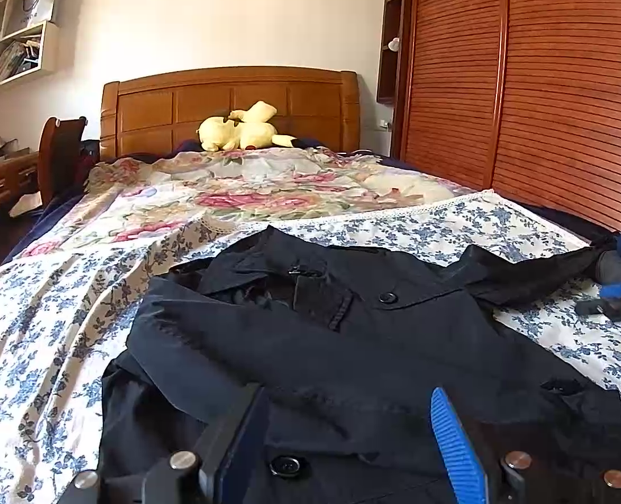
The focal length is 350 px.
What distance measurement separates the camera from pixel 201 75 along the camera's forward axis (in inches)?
66.08

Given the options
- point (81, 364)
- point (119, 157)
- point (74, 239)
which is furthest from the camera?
point (119, 157)

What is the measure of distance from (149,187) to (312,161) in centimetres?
72.4

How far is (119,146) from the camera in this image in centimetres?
161.1

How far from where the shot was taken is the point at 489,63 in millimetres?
1052

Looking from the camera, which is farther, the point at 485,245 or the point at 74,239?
the point at 74,239

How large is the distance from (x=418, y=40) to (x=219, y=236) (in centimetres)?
147.3

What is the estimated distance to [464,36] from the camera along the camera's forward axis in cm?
115.3

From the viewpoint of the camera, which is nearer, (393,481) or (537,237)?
(393,481)

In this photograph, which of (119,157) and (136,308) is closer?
(136,308)

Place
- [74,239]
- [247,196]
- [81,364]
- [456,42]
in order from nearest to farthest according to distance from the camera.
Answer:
1. [81,364]
2. [74,239]
3. [247,196]
4. [456,42]

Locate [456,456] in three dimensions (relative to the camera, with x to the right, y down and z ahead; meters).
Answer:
(0.040, 0.056, 0.078)

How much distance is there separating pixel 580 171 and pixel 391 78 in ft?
4.719

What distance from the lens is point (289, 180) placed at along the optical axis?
4.209 feet

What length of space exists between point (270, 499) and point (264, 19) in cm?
214.7

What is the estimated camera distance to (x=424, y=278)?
481 millimetres

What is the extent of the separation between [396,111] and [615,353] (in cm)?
162.3

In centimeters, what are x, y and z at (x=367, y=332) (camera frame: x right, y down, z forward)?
(6.4, 9.2, 38.8)

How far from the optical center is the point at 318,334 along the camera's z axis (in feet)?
1.140

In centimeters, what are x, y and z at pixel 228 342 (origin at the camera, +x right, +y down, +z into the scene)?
(-8.3, 8.7, 33.2)

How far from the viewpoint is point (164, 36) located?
156.5 centimetres

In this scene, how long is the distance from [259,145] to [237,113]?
0.802ft

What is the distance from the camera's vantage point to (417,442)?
0.739 feet
